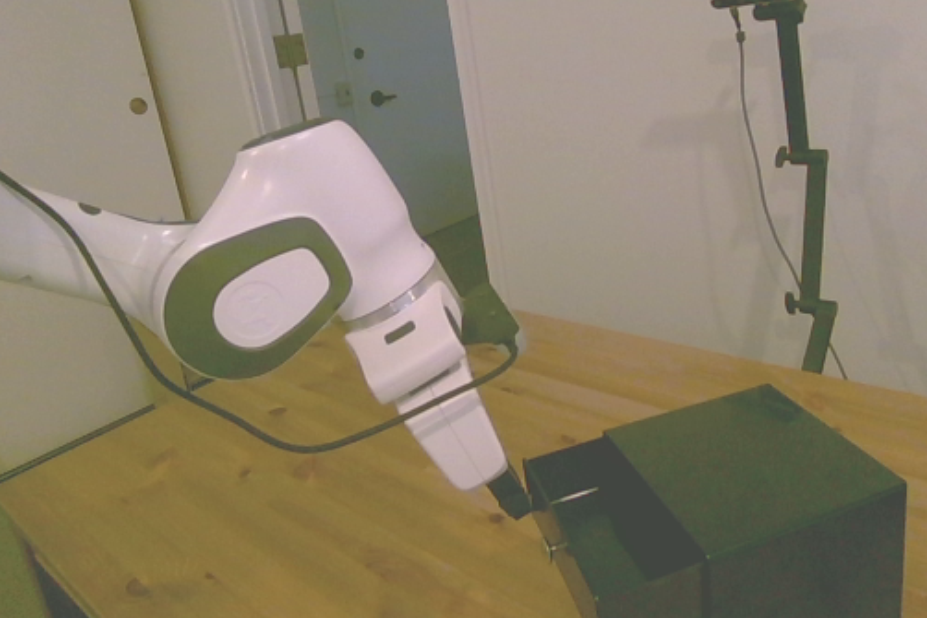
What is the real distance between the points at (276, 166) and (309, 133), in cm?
2.9
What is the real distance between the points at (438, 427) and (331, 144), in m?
0.191
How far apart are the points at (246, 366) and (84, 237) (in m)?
0.156
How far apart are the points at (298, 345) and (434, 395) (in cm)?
8.9
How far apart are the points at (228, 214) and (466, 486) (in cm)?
22.5
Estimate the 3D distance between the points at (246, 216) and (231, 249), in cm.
2.6
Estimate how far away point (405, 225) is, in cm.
49.6
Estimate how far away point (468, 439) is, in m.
0.455
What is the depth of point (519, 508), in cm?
56.3
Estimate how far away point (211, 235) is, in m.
0.429
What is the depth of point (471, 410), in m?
0.454
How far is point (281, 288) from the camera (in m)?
0.426
